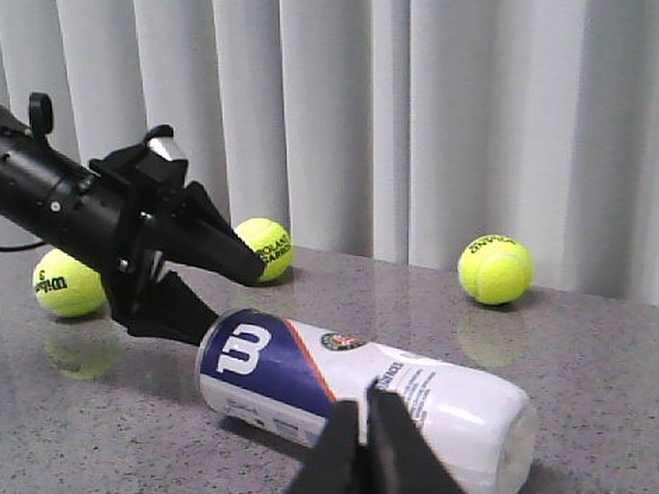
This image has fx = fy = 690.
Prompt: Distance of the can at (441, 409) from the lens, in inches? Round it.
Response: 14

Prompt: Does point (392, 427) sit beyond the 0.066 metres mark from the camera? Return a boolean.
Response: true

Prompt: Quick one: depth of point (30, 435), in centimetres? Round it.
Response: 47

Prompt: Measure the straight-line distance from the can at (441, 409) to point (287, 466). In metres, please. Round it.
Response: 0.12

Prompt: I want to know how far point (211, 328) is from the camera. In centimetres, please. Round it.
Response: 45

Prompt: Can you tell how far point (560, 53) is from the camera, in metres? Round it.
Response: 0.63

